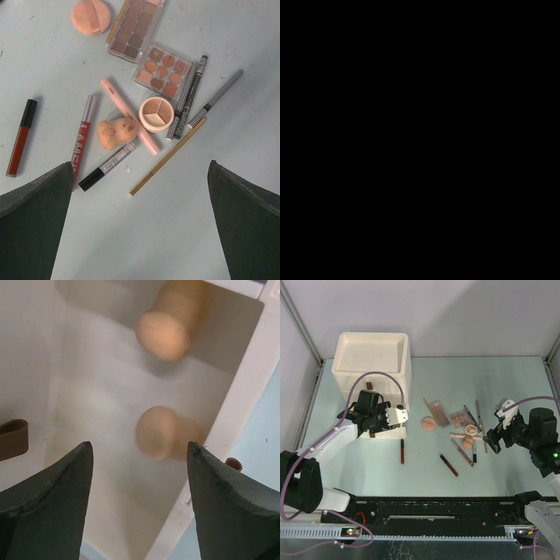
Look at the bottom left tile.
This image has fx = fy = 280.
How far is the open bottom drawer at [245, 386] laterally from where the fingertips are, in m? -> 0.047 right
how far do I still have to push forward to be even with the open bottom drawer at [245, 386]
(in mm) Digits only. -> 6
